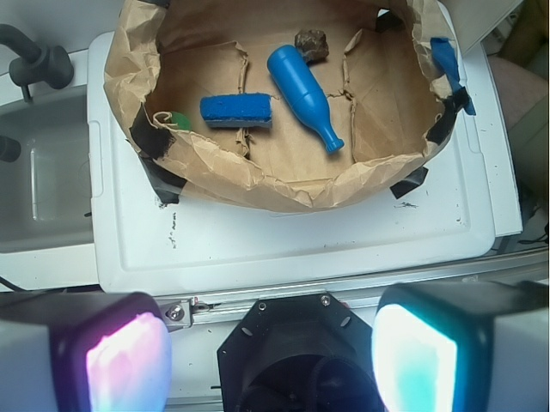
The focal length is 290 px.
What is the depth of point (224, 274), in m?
0.279
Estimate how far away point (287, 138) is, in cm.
28.2
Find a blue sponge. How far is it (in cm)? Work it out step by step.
Pixel: (229, 111)
Opposite edges: (200, 110), (271, 110)
Span in pixels = 271 − 200 = 71 px
Physical span ≈ 6.7 cm
Depth = focal length × physical span ÷ span in pixels = 290 × 6.7 ÷ 71 = 27.4 cm
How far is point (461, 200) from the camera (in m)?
0.275
